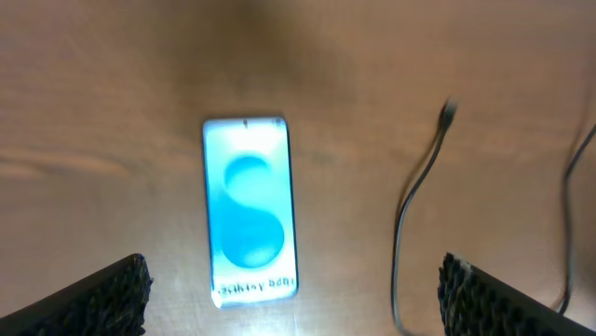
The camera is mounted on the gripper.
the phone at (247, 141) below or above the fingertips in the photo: above
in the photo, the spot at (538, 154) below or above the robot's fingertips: above
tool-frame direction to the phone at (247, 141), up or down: down
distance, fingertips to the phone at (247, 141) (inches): 7.2
